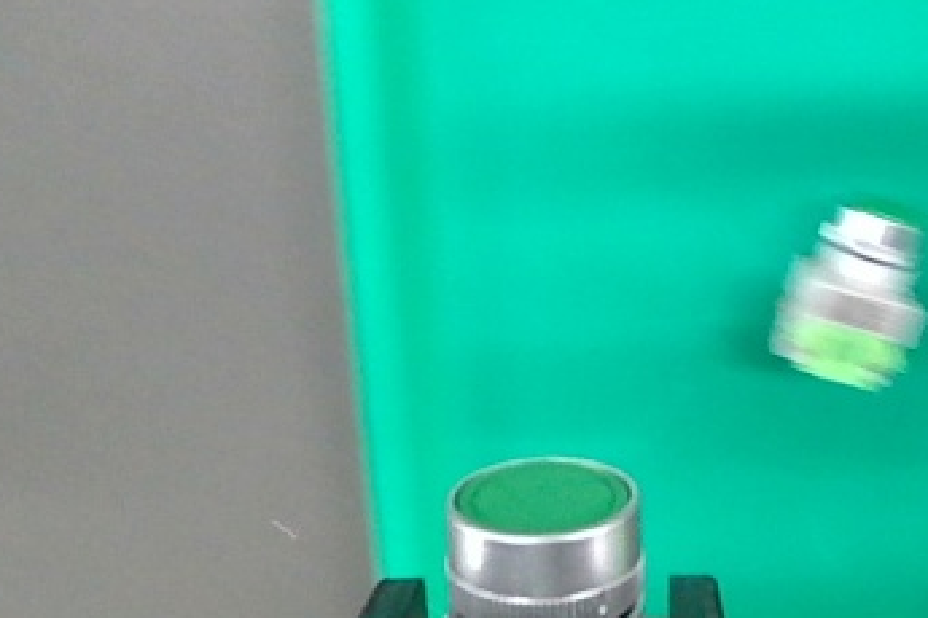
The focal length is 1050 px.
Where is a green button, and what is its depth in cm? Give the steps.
Location: (531, 498)
Edges: (458, 497), (628, 497)
Apparent size = 628 - 458 = 170 px
Physical size: about 2.4 cm
Depth = focal length * physical size / apparent size = 1050 * 2.4 / 170 = 14.8 cm
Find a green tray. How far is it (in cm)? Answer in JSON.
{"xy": [625, 60], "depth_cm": 36.1}
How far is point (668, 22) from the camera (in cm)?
35.7
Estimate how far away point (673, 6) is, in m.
0.35
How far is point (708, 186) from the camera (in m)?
0.38
